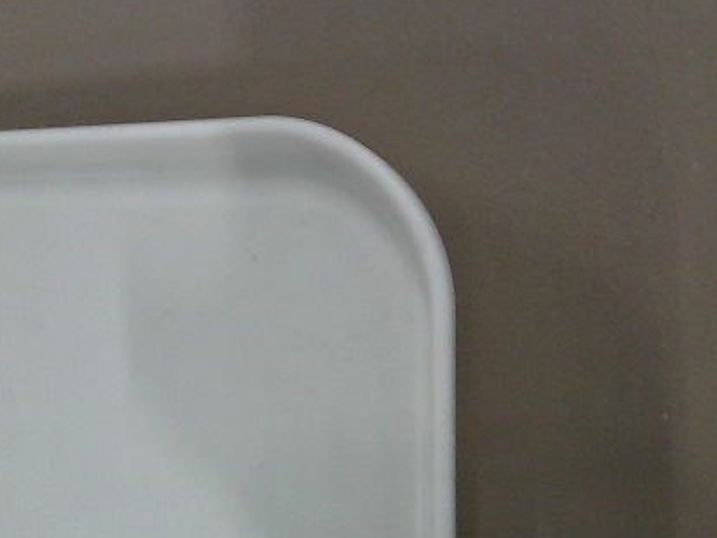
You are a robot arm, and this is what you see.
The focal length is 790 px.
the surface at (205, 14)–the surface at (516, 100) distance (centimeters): 7
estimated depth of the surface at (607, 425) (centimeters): 16
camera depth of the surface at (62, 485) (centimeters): 19
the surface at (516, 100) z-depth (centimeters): 15
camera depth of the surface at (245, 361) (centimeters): 17
